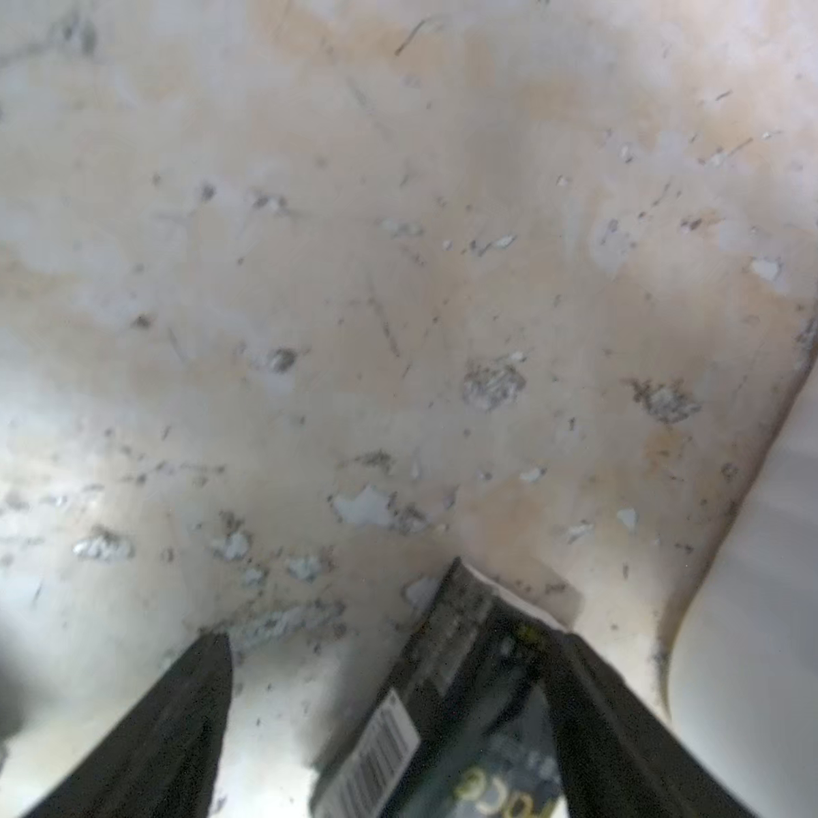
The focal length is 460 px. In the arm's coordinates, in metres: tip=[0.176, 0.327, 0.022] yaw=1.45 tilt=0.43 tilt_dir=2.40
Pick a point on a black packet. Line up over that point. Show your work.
Black packet: at (465, 709)
Going straight down, the gripper lands at: (357, 622)
Gap right in the picture ≈ 0.016 m
Gap up in the picture ≈ -0.005 m
Picture right, in the arm's axes = (cos(yaw), sin(yaw)) = (cos(1.45), sin(1.45)) = (0.121, 0.993)
Picture up, in the arm's axes = (-sin(yaw), cos(yaw)) = (-0.993, 0.121)
Move = gap right × picture right + gap up × picture up = 0.016 × (0.121, 0.993) + (-0.005) × (-0.993, 0.121) = (0.007, 0.015) m
New position = tip + move = (0.176, 0.327) + (0.007, 0.015) = (0.183, 0.342) m
Distance to move = √(0.007² + 0.015²) = 0.017 m
Lined up before moving (within 0.02 m)? 0.017 < 0.02, so yes
